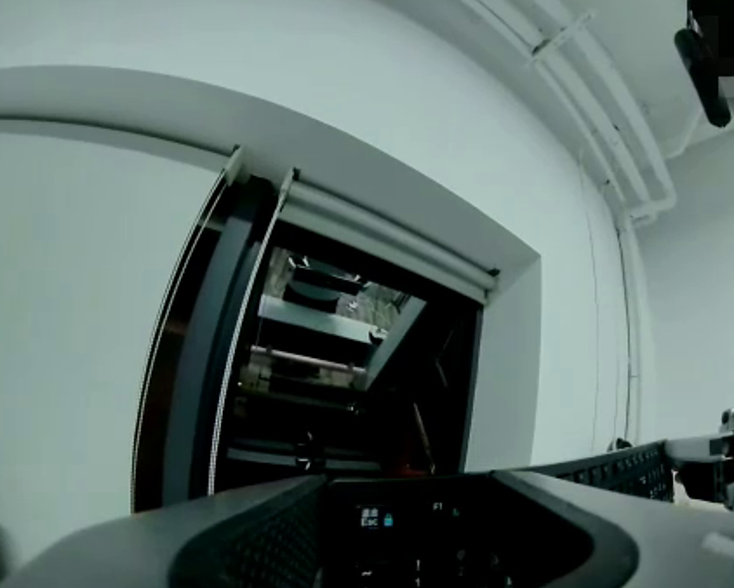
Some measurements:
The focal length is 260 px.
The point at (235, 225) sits 61.7 centimetres from the camera.
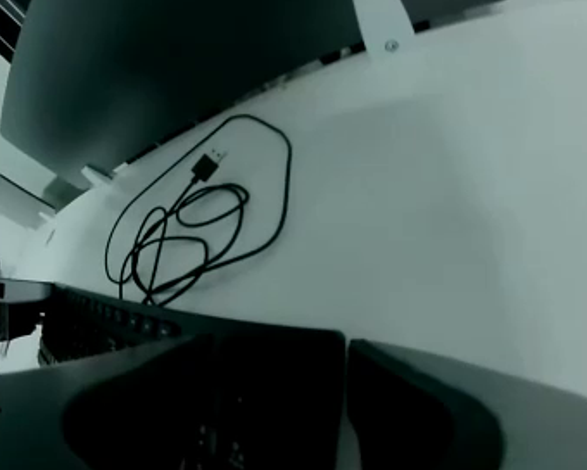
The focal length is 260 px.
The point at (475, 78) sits 13.6 centimetres from the camera.
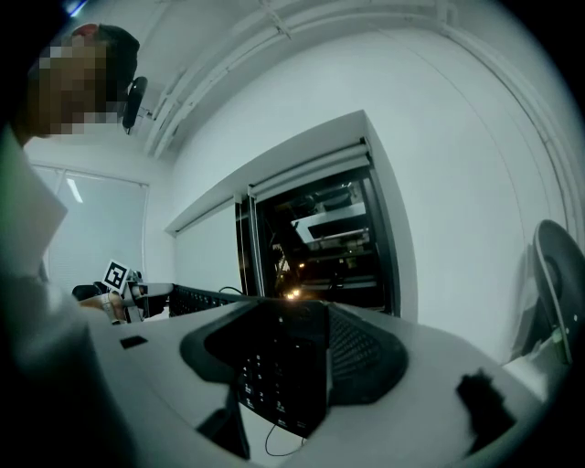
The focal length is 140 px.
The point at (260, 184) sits 82.3 centimetres from the camera.
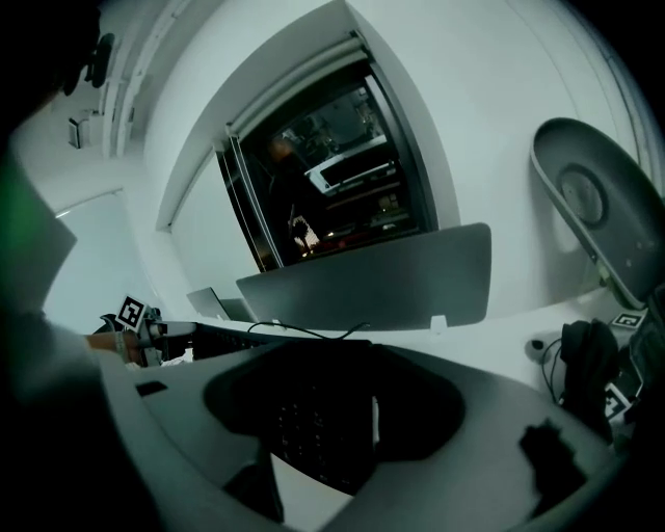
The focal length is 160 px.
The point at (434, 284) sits 29.5 centimetres from the camera.
